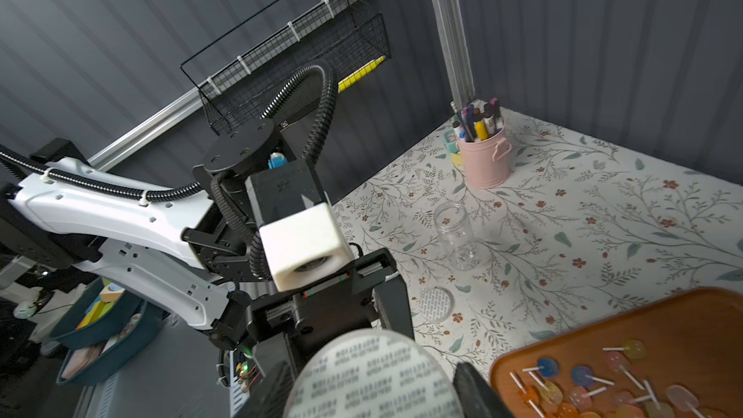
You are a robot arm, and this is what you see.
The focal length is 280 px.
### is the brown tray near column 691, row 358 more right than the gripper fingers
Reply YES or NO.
YES

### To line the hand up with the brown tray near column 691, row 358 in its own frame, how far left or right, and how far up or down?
35.4 cm right / 18.5 cm down

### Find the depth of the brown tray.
around 31.6 cm

